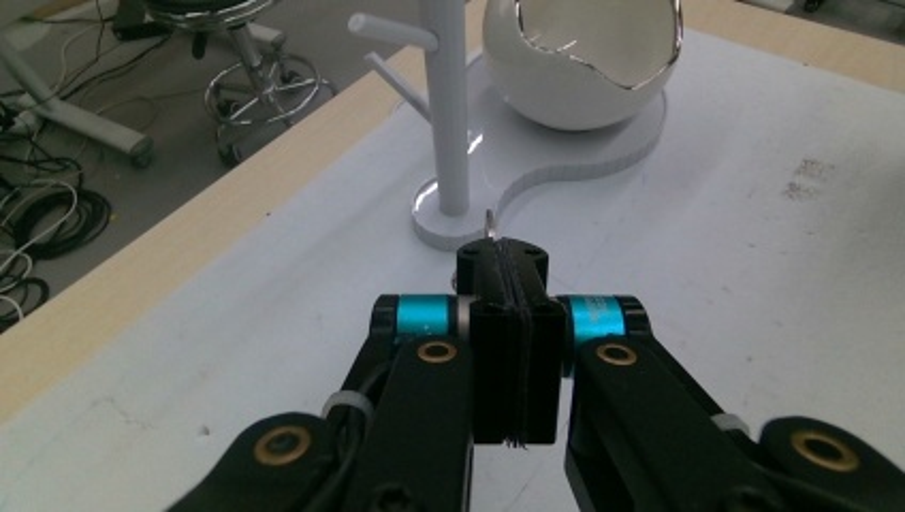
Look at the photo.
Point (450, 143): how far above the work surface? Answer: It's 2.8 in up.
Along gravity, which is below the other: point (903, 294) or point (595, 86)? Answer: Point (903, 294) is lower.
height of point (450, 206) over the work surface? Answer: It's 0.8 in up.
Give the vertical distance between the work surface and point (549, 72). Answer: Its height is 3.0 in.
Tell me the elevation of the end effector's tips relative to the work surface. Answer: The tips are 6.0 in up.
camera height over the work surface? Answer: The camera is at 9.8 in.
